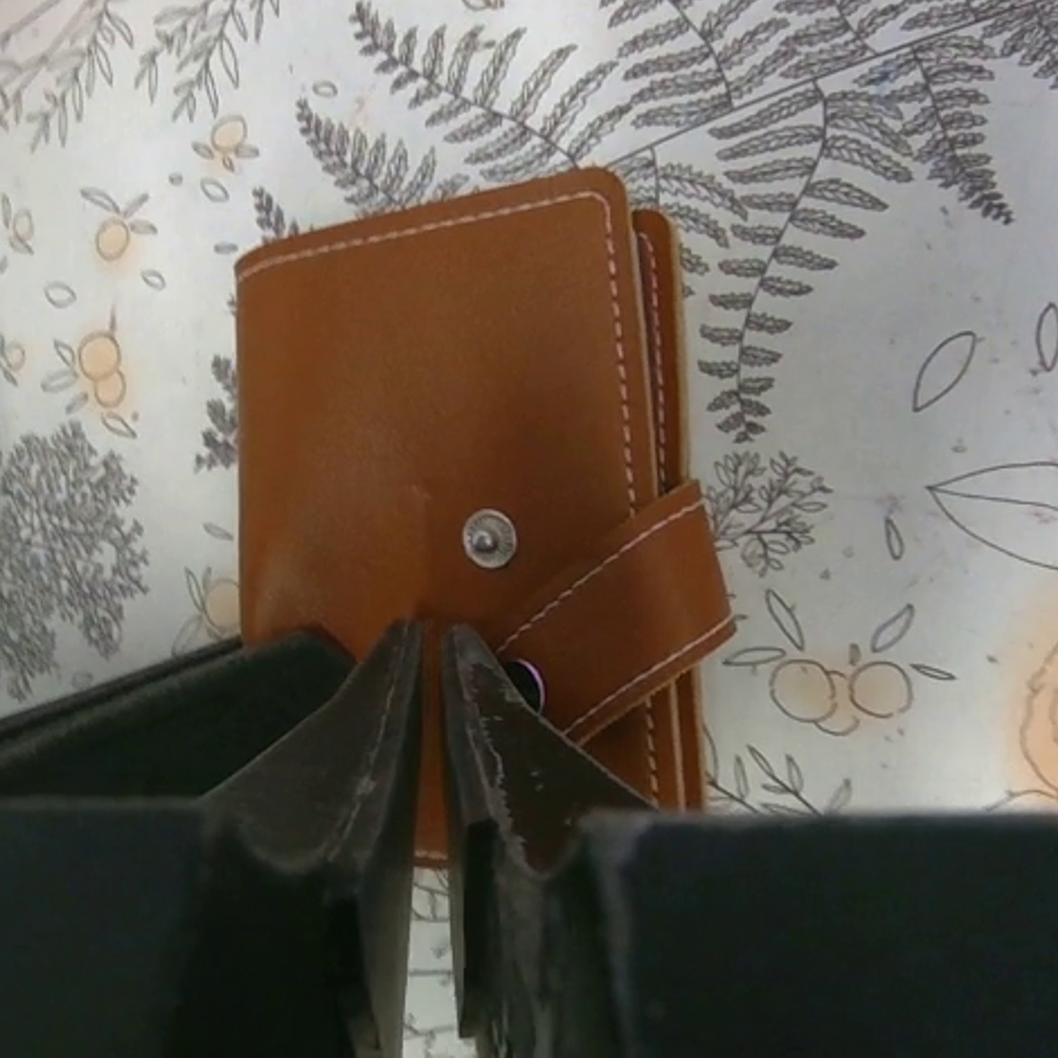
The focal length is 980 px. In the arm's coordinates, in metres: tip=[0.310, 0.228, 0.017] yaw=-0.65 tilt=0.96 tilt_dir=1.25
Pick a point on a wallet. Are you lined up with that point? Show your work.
Wallet: at (471, 494)
Spot straight below the gripper: (431, 648)
Offset right in the picture ≈ 0.007 m
Offset up in the picture ≈ 0.024 m
Picture right, in the arm's axes = (cos(yaw), sin(yaw)) = (cos(-0.65), sin(-0.65)) = (0.796, -0.605)
Picture up, in the arm's axes = (-sin(yaw), cos(yaw)) = (0.605, 0.796)
Move = offset right · picture right + offset up · picture up = 0.007 · (0.796, -0.605) + 0.024 · (0.605, 0.796) = (0.020, 0.015) m
Target = tip + move = (0.310, 0.228) + (0.020, 0.015) = (0.330, 0.243) m
Length of the move = √(0.020² + 0.015²) = 0.025 m
Lined up (within 0.02 m)? 0.025 ≥ 0.02, so no
